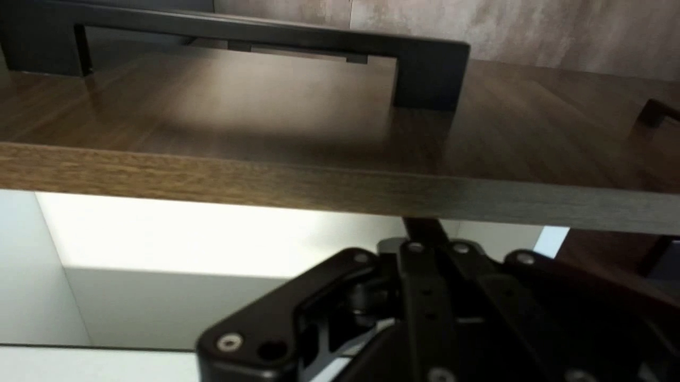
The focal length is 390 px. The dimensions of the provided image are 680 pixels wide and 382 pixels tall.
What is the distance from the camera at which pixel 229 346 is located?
3.32 inches

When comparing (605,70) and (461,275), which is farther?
(605,70)

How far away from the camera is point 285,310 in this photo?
9.6cm

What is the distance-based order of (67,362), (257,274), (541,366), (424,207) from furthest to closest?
(257,274)
(67,362)
(424,207)
(541,366)

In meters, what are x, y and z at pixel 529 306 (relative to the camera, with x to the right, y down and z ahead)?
(0.044, 0.027, 0.092)

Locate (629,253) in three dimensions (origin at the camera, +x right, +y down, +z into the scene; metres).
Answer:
(0.214, 0.046, 0.291)

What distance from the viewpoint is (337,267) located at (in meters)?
0.115

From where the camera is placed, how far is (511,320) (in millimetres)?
87

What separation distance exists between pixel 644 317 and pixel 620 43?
1.077 metres

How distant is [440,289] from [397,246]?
0.118 ft

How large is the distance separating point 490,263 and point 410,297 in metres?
0.039

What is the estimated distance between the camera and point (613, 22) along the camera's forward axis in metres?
0.893

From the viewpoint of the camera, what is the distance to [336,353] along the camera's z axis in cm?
11.3

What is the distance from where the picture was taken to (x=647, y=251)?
0.286 metres

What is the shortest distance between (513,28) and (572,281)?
36.91 inches

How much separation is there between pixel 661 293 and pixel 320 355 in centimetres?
27.0

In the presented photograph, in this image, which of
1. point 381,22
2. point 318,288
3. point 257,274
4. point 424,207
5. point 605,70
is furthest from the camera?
point 605,70

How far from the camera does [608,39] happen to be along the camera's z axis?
35.94 inches

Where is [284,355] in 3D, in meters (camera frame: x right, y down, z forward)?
(-0.013, 0.036, 0.086)

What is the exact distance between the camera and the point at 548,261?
0.120 m

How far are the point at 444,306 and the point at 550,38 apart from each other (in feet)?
3.321

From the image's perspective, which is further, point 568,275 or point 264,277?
point 264,277
